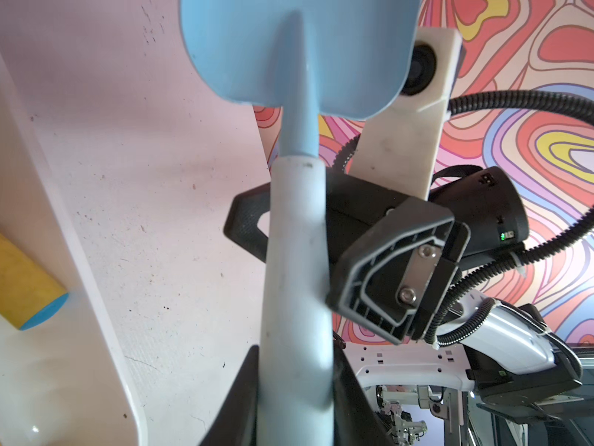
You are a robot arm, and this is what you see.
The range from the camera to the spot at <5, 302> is 0.120 meters.
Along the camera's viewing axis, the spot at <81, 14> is 0.236 meters out.
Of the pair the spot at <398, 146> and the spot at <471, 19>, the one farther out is the spot at <471, 19>.
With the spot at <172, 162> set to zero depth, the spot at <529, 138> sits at 0.216 meters.
